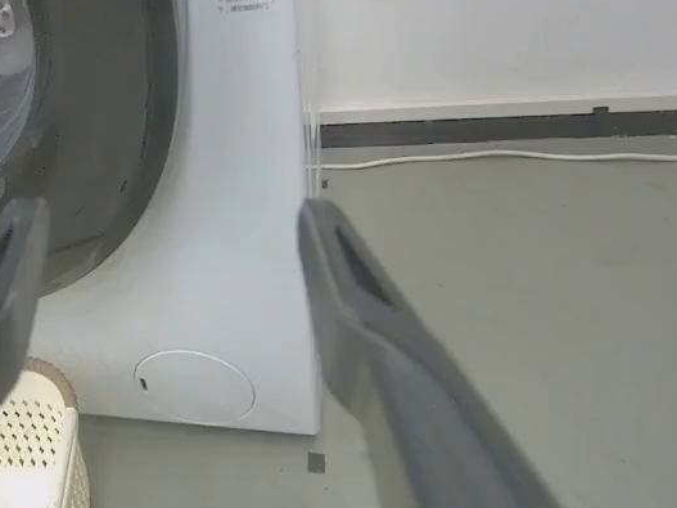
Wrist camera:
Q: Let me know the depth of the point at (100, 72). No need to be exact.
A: 33 centimetres or so.
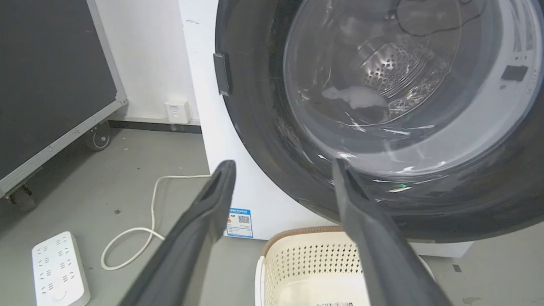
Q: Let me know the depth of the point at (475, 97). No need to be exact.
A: 37 centimetres or so.
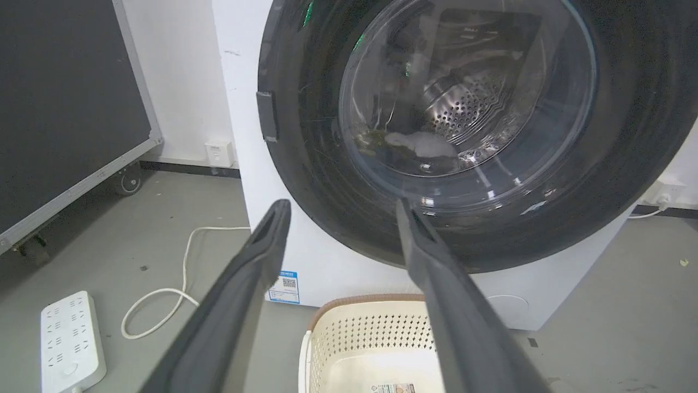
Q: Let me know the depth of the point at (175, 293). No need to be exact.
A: 65 centimetres or so.
